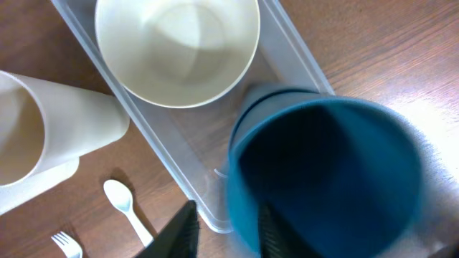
**If the white fork located at (64, 241) were slid straight up to the top edge of the photo, would it still be in the right half?**
no

**Seen through the back of a slide of this image, which side holds the white spoon located at (118, 193), right or left?**
right

**If you pan a magnifier downward starting at the photo's top edge, which of the white spoon located at (118, 193) or the white fork located at (64, 241) does it pass over first?**
the white spoon

